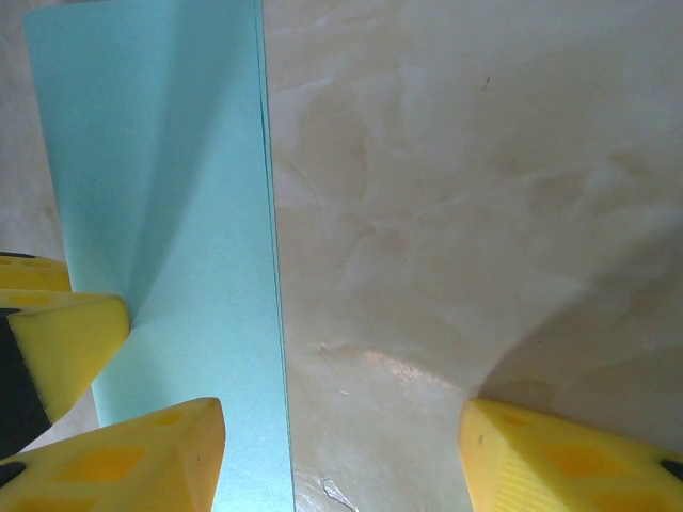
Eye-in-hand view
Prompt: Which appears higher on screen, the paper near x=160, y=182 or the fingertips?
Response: the paper near x=160, y=182

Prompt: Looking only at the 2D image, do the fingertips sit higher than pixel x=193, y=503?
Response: yes

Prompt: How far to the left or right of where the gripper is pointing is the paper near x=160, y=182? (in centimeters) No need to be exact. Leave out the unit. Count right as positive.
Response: -6

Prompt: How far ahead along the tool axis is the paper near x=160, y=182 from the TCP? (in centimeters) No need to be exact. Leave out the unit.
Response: 6

